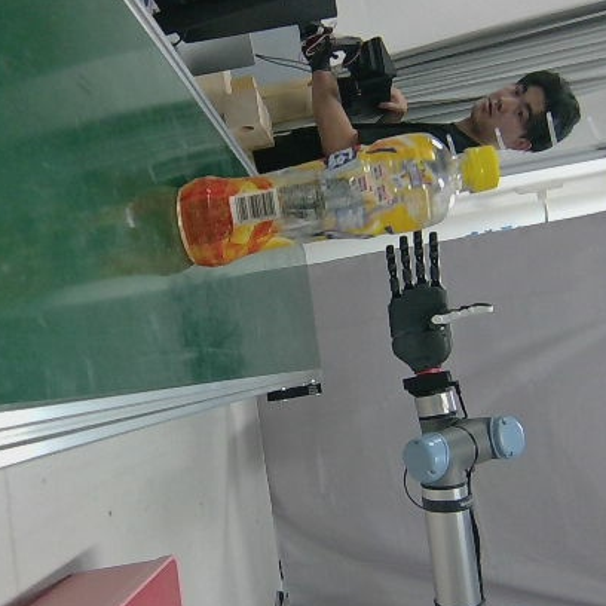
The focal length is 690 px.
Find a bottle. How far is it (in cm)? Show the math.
Location: (398, 184)
Edge pixels: (331, 156), (347, 236)
Span in the image = sqrt((347 - 331)^2 + (236 - 156)^2) = 82 px
Actual span ≈ 6.0 cm
Distance from the camera = focal length * actual span / span in the image = 690 * 6.0 / 82 = 50.5 cm
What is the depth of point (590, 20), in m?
2.413
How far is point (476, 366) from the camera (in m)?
1.601
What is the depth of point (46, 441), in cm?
25.1
